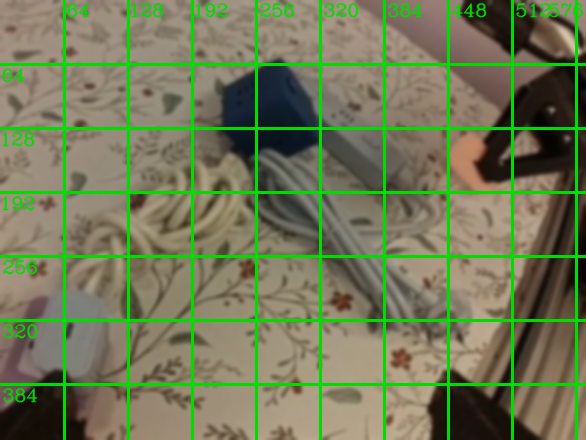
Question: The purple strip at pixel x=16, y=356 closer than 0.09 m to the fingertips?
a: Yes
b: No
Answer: b: No

